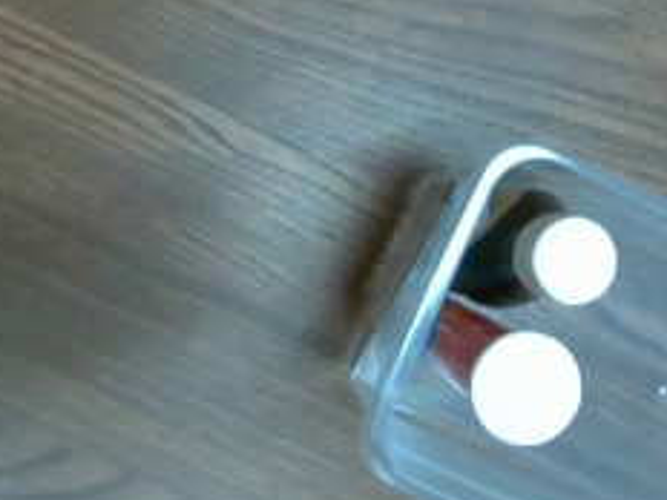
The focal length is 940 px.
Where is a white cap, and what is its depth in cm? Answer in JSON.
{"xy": [527, 377], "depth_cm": 28.3}
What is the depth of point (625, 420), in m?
0.434
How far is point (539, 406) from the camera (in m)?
0.283
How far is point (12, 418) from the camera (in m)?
0.402
